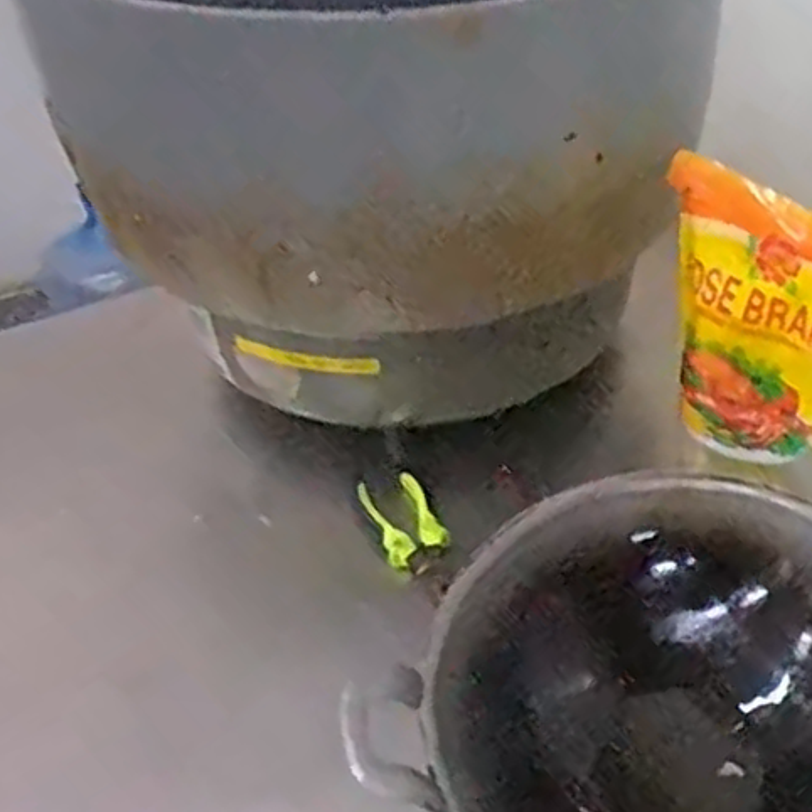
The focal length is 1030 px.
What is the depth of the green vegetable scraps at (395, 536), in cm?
73.6
